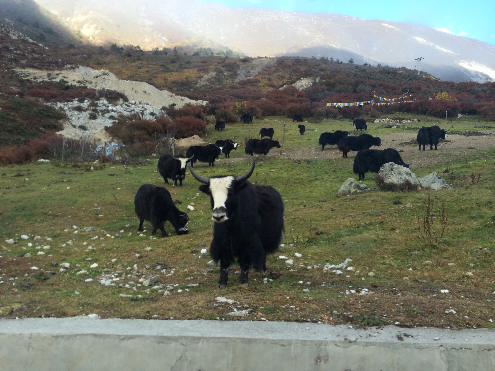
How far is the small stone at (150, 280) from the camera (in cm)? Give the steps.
Endpoints: (142, 284), (157, 277)
Physical size ≈ 23.2 cm
Size in the image = sqrt((157 - 142)^2 + (284 - 277)^2) = 17 px
Focal length ≈ 380 px
Depth = focal length * physical size / size in the image = 380 * 23.2 / 17 = 518.6 cm
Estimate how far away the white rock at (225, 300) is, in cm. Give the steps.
Endpoints: (215, 298), (238, 302)
Physical size ≈ 25.8 cm
Size in the image = sqrt((238 - 215)^2 + (302 - 298)^2) = 23 px
Depth = focal length * physical size / size in the image = 380 * 25.8 / 23 = 426.3 cm
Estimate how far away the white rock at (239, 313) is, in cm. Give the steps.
Endpoints: (227, 313), (250, 310)
Physical size ≈ 23.8 cm
Size in the image = sqrt((250 - 227)^2 + (313 - 310)^2) = 23 px
Depth = focal length * physical size / size in the image = 380 * 23.8 / 23 = 393.2 cm
